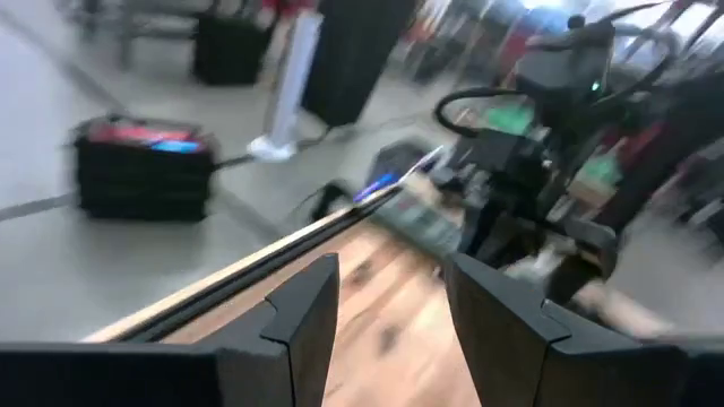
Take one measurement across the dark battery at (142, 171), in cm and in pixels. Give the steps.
Real size: about 44.5 cm
Edges: (140, 219), (146, 119)
Size in pixels = sqrt((146 - 140)^2 + (219 - 119)^2) = 100 px
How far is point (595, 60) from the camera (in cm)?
27.8
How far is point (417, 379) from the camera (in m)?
0.443
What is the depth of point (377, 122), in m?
3.928
